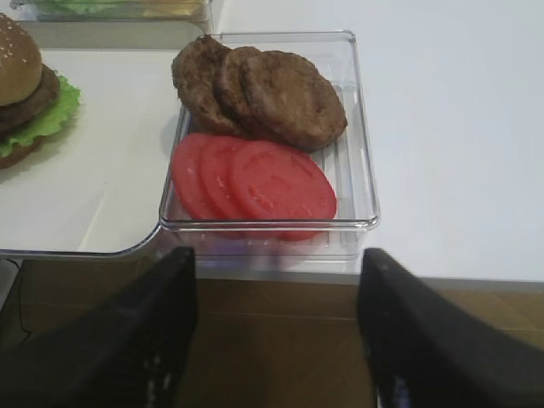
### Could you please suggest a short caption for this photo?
Burger ingredients in a clear bin

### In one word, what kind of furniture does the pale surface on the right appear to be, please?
Table

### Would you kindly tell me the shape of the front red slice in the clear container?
The front red slice is round.

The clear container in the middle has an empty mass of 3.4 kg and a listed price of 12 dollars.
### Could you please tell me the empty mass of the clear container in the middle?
The clear container in the middle has an empty mass of 3.4 kg.

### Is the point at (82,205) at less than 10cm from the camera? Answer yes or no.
no

